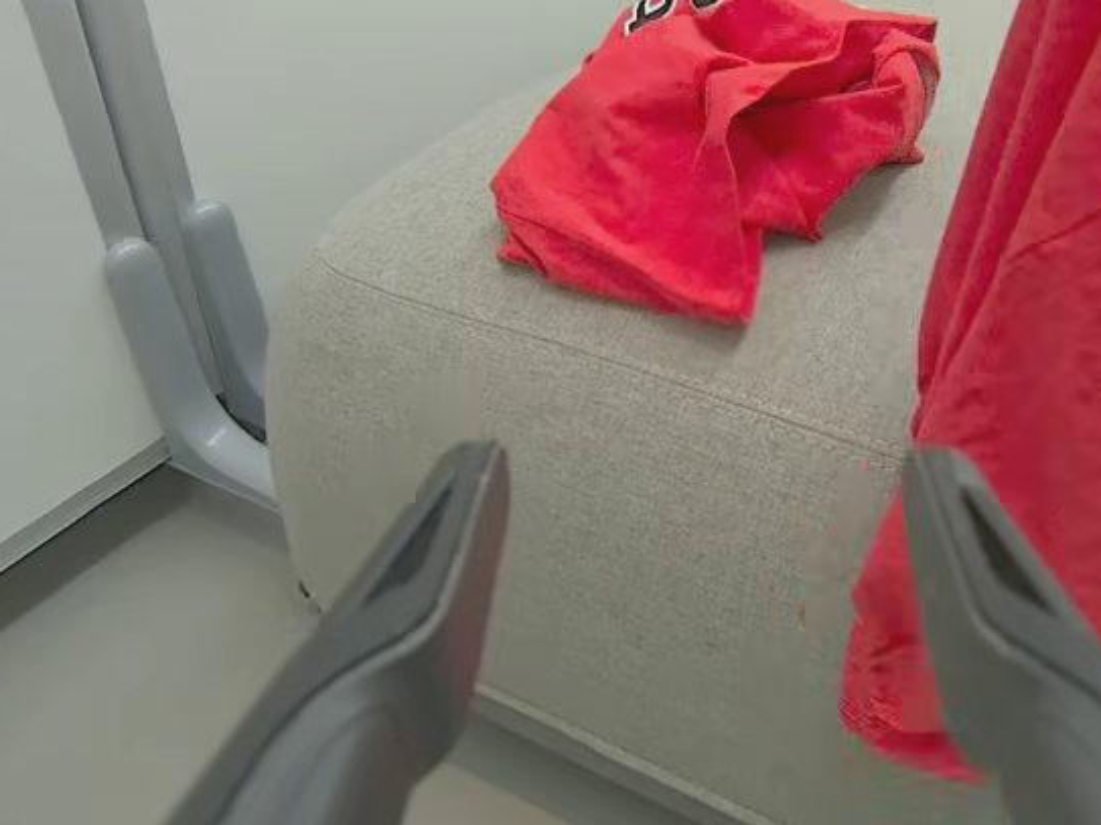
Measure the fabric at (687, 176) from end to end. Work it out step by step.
Actual size ≈ 17.7 cm
Endpoints: (586, 288), (846, 4)
Apparent size = √((846 - 586)² + (288 - 4)²) = 385 px
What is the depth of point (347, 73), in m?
0.806
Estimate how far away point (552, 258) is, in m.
0.427
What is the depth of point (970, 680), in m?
0.087
